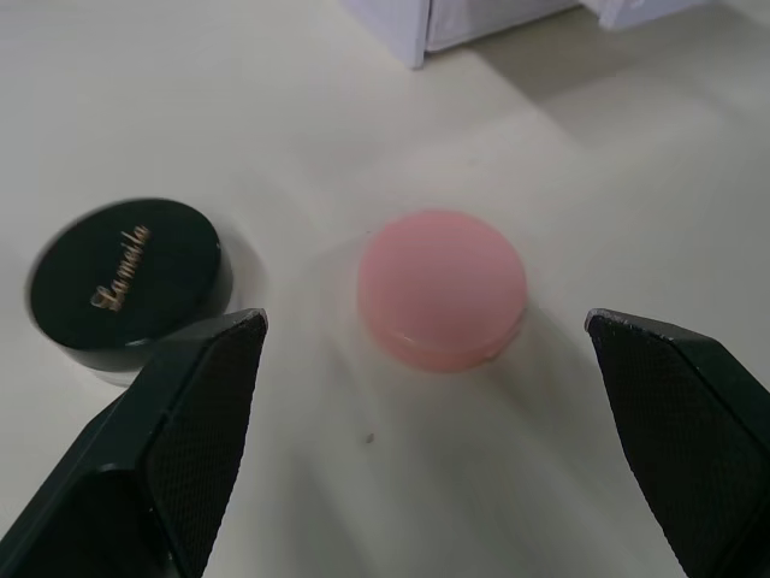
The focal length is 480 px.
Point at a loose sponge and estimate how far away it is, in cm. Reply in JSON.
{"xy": [442, 290], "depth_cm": 15.1}
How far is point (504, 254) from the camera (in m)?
0.157
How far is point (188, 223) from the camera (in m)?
0.144
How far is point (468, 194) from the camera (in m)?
0.195
